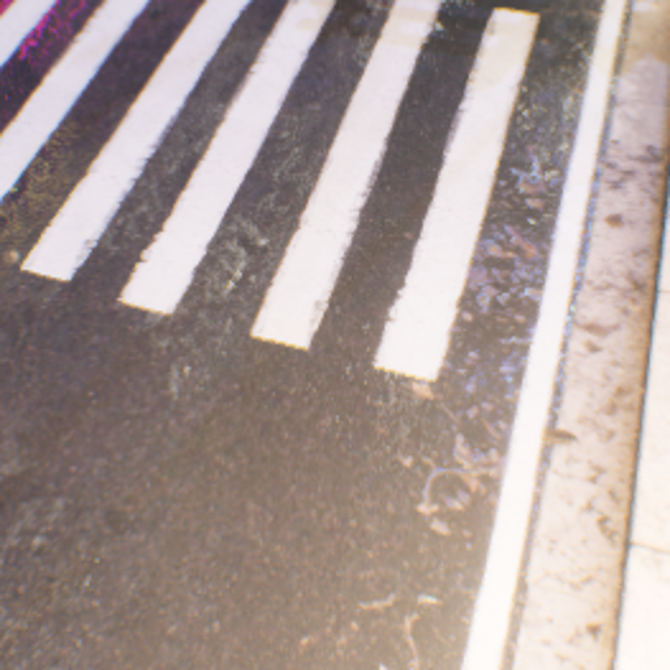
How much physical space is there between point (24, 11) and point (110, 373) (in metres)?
3.50

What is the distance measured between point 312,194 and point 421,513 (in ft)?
6.94

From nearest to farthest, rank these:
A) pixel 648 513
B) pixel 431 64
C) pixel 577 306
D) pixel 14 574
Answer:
pixel 648 513 < pixel 14 574 < pixel 577 306 < pixel 431 64

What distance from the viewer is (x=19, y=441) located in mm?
4419

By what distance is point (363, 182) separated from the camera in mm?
5138

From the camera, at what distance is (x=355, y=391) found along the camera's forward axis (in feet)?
14.5

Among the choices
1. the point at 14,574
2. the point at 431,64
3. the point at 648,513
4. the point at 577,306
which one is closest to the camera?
the point at 648,513

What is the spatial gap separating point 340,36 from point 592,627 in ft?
14.0

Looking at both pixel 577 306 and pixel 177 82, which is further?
pixel 177 82

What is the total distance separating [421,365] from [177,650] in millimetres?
1793

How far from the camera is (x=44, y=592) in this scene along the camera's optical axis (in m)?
4.03

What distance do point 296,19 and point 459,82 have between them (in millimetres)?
1430

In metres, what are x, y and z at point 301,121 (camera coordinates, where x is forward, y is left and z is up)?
(5.46, 0.22, 1.49)

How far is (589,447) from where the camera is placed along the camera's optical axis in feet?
13.6

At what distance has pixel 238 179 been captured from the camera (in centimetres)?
523

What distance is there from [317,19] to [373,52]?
0.59m

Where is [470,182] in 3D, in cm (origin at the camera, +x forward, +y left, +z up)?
(507, -87, 100)

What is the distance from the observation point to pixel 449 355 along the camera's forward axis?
4.47 metres

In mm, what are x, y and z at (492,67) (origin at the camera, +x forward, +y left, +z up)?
(5591, -1136, 1933)

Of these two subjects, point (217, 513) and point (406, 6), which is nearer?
point (217, 513)

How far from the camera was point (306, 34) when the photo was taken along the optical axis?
5.92m

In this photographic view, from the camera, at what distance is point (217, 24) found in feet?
19.9

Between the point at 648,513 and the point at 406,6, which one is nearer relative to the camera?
the point at 648,513
